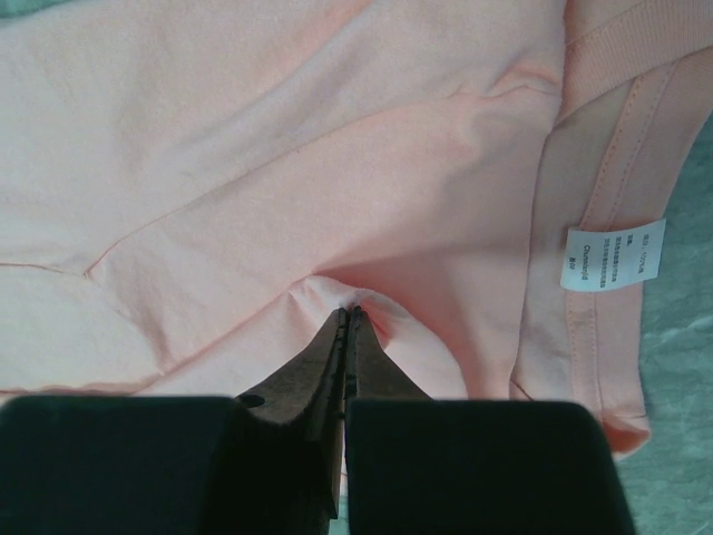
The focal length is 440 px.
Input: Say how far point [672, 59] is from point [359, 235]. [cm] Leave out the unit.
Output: 12.4
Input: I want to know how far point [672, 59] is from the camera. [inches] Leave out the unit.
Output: 5.4
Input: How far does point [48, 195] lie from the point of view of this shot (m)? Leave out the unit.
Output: 0.213
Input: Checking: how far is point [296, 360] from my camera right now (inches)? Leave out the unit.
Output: 3.8
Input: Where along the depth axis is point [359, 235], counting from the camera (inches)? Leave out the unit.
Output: 7.4
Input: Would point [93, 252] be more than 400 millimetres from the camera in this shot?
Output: No
